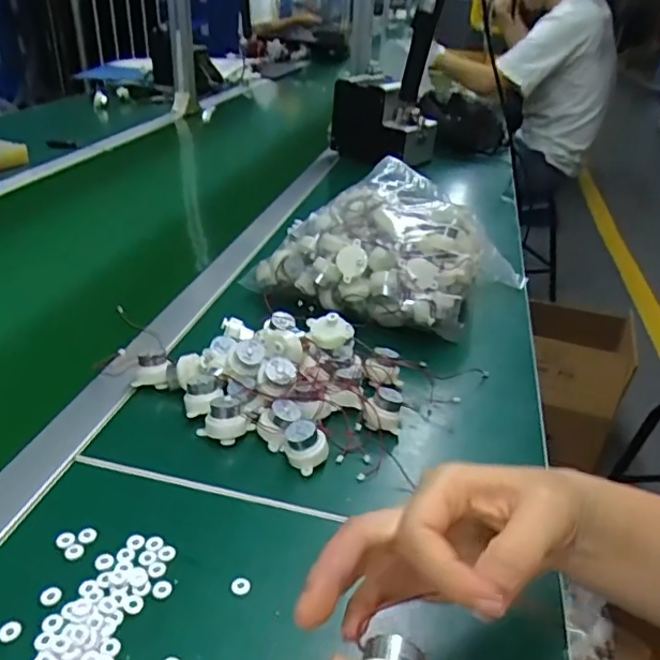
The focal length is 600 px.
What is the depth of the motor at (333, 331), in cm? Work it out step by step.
Opposite edges: (307, 333), (354, 333)
True size ≈ 4.2 cm
Apparent size = 354 − 307 = 47 px
Depth = focal length × true size ÷ apparent size = 600 × 4.2 ÷ 47 = 53.6 cm
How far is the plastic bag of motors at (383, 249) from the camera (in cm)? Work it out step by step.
Opposite edges: (250, 290), (409, 166)
True size ≈ 23.3 cm
Apparent size = √((409 − 250)² + (290 − 166)²) = 202 px
Depth = focal length × true size ÷ apparent size = 600 × 23.3 ÷ 202 = 69.2 cm
